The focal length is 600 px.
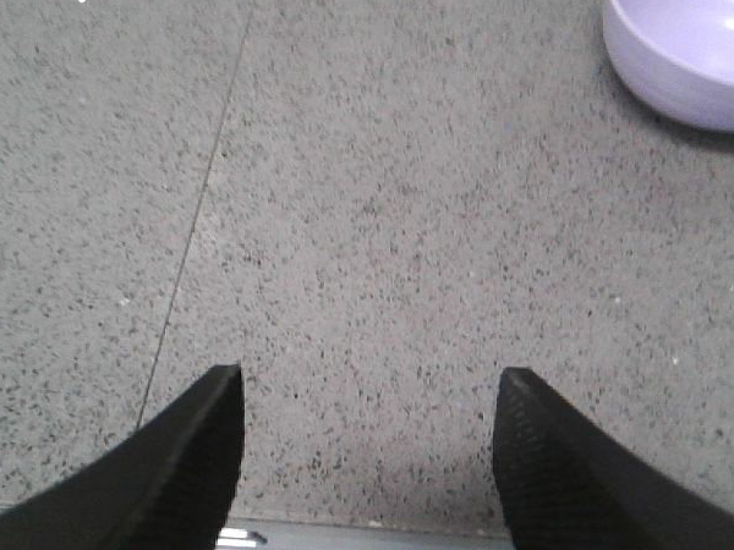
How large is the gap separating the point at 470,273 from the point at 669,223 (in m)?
0.104

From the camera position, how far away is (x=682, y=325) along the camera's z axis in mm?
271

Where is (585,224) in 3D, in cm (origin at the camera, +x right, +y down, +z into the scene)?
(10.7, -2.5, 29.8)

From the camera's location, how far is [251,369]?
0.858 feet

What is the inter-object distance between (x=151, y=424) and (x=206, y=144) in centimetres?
25.5

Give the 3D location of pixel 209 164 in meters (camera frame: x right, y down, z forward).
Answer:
(-0.082, -0.058, 0.319)

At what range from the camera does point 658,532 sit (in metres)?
0.067

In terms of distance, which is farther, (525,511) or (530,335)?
(530,335)

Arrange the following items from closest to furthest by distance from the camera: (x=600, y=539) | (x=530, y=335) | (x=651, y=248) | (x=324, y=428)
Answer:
1. (x=600, y=539)
2. (x=324, y=428)
3. (x=530, y=335)
4. (x=651, y=248)

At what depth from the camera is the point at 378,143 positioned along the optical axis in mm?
325

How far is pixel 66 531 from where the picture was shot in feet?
0.215

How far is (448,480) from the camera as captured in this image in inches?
9.40

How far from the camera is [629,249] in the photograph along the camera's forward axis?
0.955 ft

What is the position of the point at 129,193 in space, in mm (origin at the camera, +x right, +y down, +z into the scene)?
(-120, -41, 308)

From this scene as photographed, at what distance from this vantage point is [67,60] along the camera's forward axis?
35.7cm

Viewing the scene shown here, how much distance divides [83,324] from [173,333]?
0.040m

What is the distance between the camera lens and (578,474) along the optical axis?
0.082 metres

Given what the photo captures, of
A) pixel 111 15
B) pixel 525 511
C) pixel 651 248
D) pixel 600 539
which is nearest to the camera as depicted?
pixel 600 539

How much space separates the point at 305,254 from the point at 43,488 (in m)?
0.141

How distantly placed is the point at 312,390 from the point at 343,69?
0.641 feet

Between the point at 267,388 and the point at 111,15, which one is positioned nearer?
the point at 267,388

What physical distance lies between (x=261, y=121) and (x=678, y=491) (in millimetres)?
295
